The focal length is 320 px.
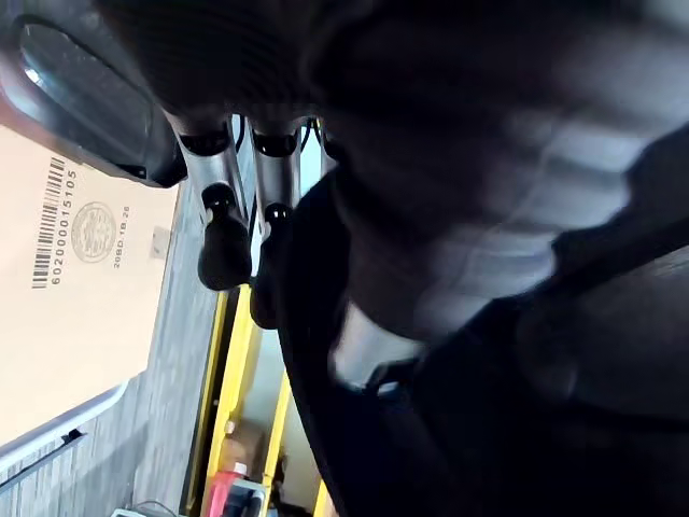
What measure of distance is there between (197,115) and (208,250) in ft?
0.154

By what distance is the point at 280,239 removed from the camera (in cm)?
9.8

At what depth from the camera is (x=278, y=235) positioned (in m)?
0.109

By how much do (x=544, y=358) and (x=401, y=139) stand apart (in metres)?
0.075

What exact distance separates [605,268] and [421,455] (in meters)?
0.071

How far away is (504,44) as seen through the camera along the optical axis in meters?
0.045

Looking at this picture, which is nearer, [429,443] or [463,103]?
[463,103]

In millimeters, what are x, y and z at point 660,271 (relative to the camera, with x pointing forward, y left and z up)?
(78, -74, -1)

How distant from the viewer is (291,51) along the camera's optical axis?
63mm

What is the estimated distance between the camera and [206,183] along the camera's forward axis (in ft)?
0.388

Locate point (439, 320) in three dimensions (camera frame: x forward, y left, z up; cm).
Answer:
(7.2, -1.9, -1.1)

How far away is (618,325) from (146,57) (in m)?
0.124

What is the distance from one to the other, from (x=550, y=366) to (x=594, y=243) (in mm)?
37

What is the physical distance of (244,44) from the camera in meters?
0.064

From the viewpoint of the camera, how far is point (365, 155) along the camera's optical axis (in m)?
0.060

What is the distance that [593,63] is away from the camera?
45 mm

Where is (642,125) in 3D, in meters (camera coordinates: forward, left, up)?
(0.052, -0.047, 0.023)

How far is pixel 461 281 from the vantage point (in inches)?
2.59

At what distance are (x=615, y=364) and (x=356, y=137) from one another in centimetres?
9.0

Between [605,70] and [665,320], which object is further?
[665,320]
